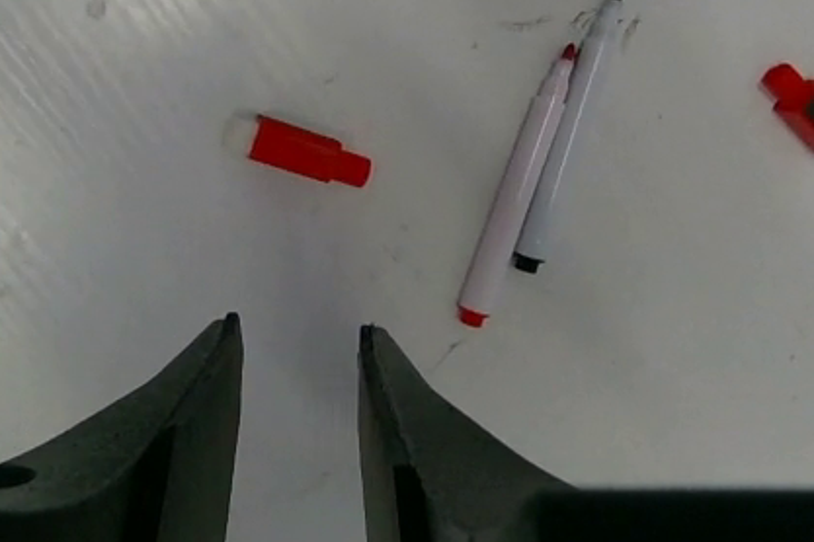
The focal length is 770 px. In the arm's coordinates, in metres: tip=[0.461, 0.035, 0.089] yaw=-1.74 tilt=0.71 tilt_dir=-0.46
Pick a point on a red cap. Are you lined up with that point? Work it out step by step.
Red cap: at (287, 147)
Going straight down, the gripper lands at: (249, 258)
Offset right in the picture ≈ 0.010 m
Offset up in the picture ≈ 0.033 m
Picture right, in the arm's axes = (cos(yaw), sin(yaw)) = (cos(-1.74), sin(-1.74)) = (-0.168, -0.986)
Picture up, in the arm's axes = (-sin(yaw), cos(yaw)) = (0.986, -0.168)
Move = offset right × picture right + offset up × picture up = 0.010 × (-0.168, -0.986) + 0.033 × (0.986, -0.168) = (0.031, -0.015) m
New position = tip + move = (0.461, 0.035) + (0.031, -0.015) = (0.492, 0.020) m
Length of the move = √(0.031² + (-0.015)²) = 0.034 m
Lined up (within 0.02 m)? 0.034 ≥ 0.02, so no
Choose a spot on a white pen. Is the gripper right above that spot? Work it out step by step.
White pen: at (539, 127)
Going straight down, the gripper lands at: (249, 258)
Offset right in the picture ≈ 0.085 m
Offset up in the picture ≈ 0.038 m
Picture right, in the arm's axes = (cos(yaw), sin(yaw)) = (cos(-1.74), sin(-1.74)) = (-0.168, -0.986)
Picture up, in the arm's axes = (-sin(yaw), cos(yaw)) = (0.986, -0.168)
Move = offset right × picture right + offset up × picture up = 0.085 × (-0.168, -0.986) + 0.038 × (0.986, -0.168) = (0.023, -0.090) m
New position = tip + move = (0.461, 0.035) + (0.023, -0.090) = (0.484, -0.055) m
Length of the move = √(0.023² + (-0.090)²) = 0.093 m
Lined up (within 0.02 m)? 0.093 ≥ 0.02, so no
